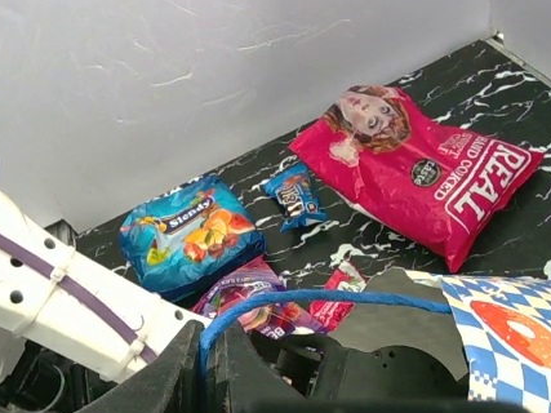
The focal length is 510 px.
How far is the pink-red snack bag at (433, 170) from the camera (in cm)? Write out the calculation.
True size ≈ 21.6 cm
Edge pixels: (333, 104), (494, 211)
Size in pixels = √((494 − 333)² + (211 − 104)²) = 193 px
Distance from the camera = focal length × true size / size in pixels = 510 × 21.6 / 193 = 57.1 cm
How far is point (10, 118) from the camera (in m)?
0.683
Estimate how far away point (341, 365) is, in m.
0.268
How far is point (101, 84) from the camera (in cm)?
68.2
